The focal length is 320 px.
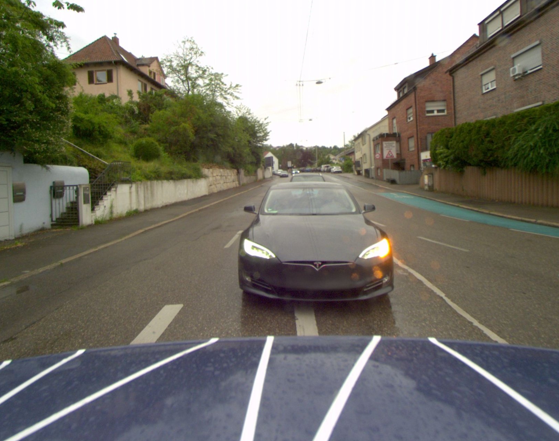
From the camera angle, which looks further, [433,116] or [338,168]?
[338,168]

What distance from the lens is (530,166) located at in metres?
12.2

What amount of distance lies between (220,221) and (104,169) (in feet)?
19.9

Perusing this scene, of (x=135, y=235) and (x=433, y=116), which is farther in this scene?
(x=433, y=116)

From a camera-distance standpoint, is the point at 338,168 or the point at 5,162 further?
the point at 338,168

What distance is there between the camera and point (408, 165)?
31767 mm

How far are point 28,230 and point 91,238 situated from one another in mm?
2286

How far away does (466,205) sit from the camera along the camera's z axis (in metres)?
14.9

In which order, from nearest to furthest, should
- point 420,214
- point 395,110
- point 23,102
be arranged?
point 23,102 → point 420,214 → point 395,110

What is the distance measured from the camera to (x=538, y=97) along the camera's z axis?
1458cm

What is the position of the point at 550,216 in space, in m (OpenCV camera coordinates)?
(9.58, -0.25, 11.49)

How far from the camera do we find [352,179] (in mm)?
41993

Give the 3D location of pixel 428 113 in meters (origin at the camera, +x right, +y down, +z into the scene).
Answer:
(13.41, -9.80, 27.76)

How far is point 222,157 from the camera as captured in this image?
111 feet

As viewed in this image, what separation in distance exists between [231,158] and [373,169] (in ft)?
58.5

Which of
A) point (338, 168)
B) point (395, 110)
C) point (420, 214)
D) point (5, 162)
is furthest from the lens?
point (338, 168)

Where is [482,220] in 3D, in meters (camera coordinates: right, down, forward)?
(7.11, -0.08, 11.35)

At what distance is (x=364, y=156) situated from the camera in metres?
46.7

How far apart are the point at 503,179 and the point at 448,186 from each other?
465cm

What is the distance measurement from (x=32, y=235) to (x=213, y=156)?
2030 centimetres

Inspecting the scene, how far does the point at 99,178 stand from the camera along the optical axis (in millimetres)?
13520

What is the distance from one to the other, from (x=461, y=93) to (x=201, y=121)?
63.2 feet

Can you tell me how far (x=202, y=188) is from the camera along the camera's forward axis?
22.8 meters
